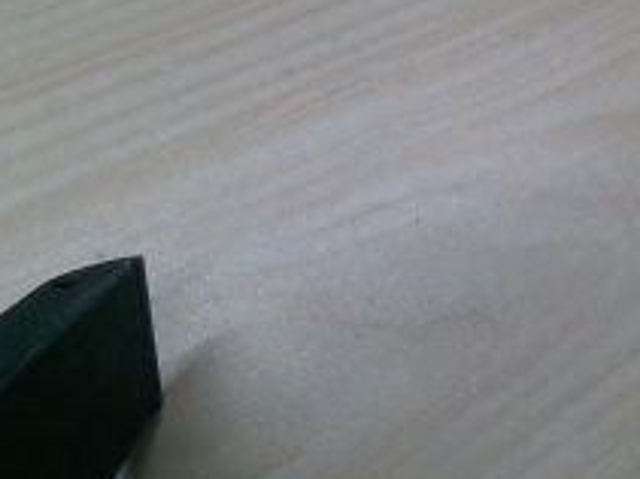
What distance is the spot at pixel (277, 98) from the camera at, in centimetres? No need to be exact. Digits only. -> 13
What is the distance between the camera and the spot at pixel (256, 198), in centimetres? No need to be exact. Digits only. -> 12
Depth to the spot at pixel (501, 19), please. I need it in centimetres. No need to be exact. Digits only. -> 13
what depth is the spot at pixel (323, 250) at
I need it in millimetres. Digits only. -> 110
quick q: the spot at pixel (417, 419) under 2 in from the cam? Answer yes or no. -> No
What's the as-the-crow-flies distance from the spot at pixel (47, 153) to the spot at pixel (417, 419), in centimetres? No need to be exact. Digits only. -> 8
